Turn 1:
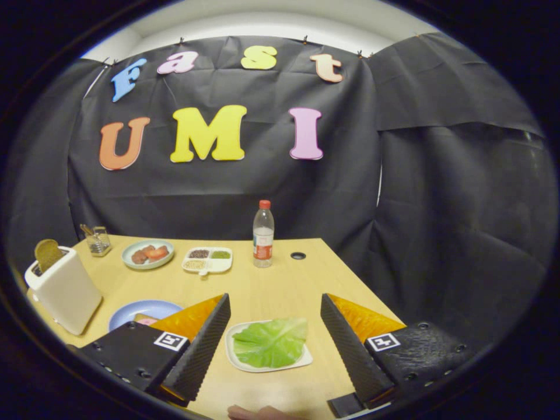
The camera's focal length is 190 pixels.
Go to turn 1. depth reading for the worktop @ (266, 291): 442 mm.
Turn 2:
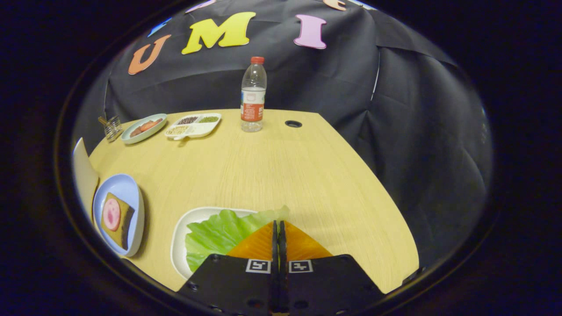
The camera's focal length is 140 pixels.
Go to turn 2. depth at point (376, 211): 204 mm.
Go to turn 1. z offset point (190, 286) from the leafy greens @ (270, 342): 164 mm.
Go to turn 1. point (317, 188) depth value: 938 mm.
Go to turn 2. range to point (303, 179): 256 mm.
